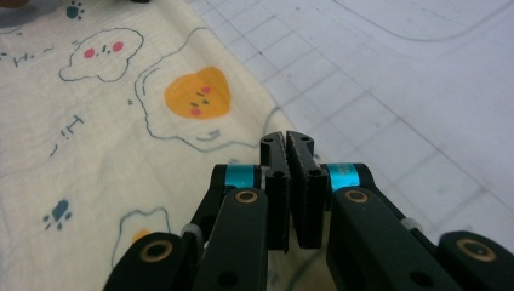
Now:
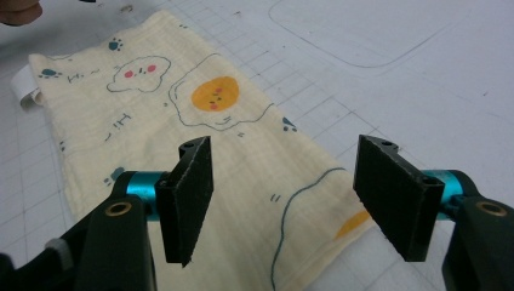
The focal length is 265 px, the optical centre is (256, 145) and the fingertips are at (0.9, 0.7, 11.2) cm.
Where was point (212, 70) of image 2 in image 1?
[197, 56]
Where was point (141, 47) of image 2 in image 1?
[107, 15]
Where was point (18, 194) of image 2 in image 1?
out of view
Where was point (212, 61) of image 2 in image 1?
[198, 39]
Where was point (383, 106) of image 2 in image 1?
[451, 108]
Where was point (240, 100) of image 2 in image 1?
[234, 108]
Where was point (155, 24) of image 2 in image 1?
out of view
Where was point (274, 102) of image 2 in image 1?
[280, 101]
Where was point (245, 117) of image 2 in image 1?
[241, 136]
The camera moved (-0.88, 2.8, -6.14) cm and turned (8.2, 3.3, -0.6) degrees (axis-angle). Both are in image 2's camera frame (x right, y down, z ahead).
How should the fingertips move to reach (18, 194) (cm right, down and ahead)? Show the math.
In image 1: out of view, so can't triangulate
Estimated depth ≈ 18.1 cm
Right of the camera ≈ -16.4 cm
Down from the camera ≈ 3.4 cm
Offset = (right, down, depth) - fingertips = (-16.4, 3.4, 18.1) - (0.9, 0.7, 11.2) = (-17.3, 2.7, 6.9) cm
Between the fingers? no
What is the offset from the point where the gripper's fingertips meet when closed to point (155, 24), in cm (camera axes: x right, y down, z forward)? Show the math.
In image 1: out of view, so can't triangulate
Estimated depth ≈ 27.1 cm
Right of the camera = (x - centre x) * depth / focal length = (155 - 256) * 27.1 / 265 = -10.3 cm
Down from the camera = (y - centre y) * depth / focal length = (24 - 145) * 27.1 / 265 = -12.4 cm
Offset = (right, down, depth) - fingertips = (-10.3, -12.4, 27.1) - (0.9, 0.7, 11.2) = (-11.2, -13.1, 15.9) cm
Between the fingers? no
